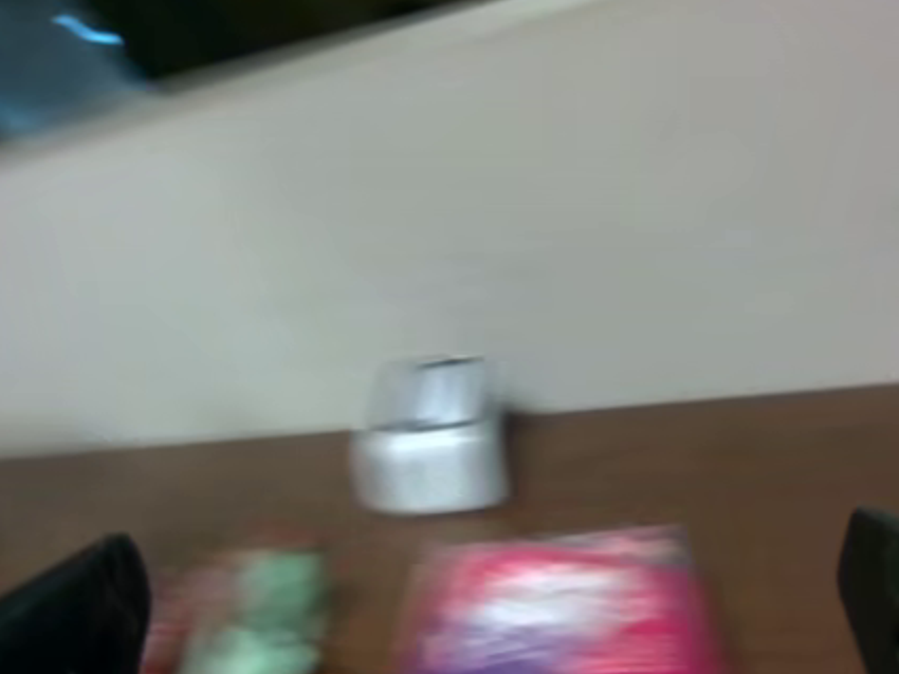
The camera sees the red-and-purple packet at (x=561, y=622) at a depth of 306 mm.
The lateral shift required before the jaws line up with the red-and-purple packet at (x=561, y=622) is 36 mm to the right.
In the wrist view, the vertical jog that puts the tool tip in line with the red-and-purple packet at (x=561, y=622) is 174 mm down.
